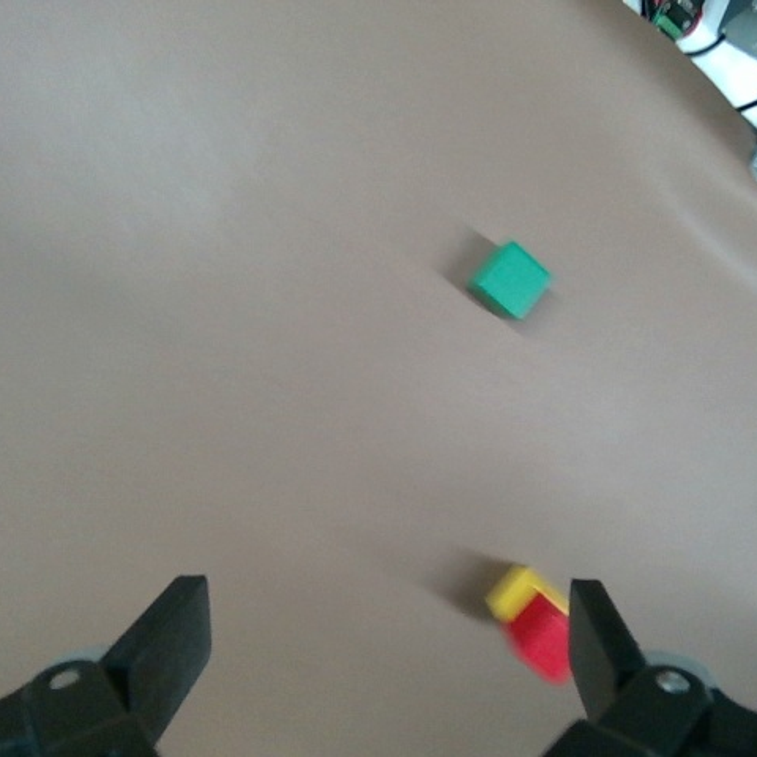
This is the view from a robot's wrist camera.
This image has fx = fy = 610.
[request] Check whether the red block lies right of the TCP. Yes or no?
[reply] yes
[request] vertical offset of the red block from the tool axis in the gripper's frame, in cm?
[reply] down 18.5
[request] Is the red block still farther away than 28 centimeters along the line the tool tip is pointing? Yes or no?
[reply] yes
